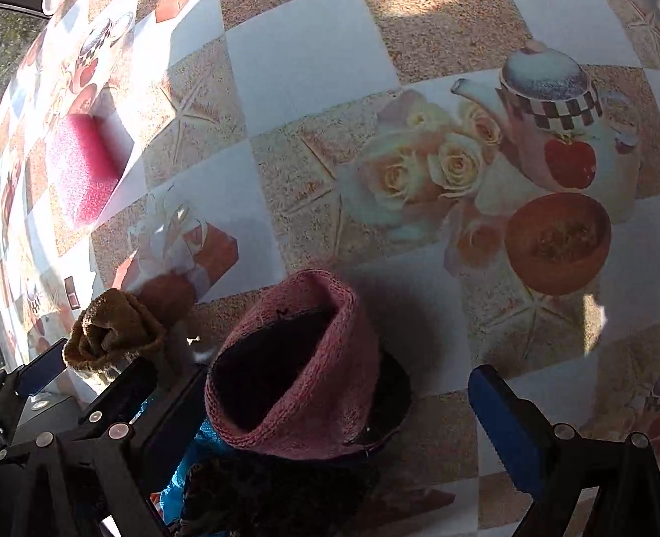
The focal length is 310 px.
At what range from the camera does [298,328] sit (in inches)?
3.88

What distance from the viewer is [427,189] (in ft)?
0.349

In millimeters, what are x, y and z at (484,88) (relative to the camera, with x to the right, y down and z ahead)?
(58, -70, 92)

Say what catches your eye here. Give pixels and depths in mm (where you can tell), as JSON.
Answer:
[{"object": "pink knitted hat", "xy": [298, 370]}, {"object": "dark cloth", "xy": [268, 515]}, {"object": "tan sock", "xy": [108, 330], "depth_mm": 118}]

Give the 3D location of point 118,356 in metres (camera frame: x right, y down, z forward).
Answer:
(-0.103, 0.042, 0.119)

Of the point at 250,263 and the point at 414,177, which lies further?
the point at 250,263

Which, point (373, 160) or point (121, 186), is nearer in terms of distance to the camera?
point (373, 160)

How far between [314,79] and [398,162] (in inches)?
1.94

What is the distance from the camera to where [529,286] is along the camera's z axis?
10.2 centimetres

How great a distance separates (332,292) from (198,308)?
79mm

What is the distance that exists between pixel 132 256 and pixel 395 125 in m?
0.150

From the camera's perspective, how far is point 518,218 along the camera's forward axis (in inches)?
3.91

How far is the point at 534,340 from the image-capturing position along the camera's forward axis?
4.11 inches

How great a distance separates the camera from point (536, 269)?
10.0 centimetres

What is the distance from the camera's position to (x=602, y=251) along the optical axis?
0.296 ft

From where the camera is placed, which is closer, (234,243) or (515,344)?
(515,344)

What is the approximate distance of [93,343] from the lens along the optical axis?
0.115 meters

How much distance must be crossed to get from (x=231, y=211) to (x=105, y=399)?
0.100 meters
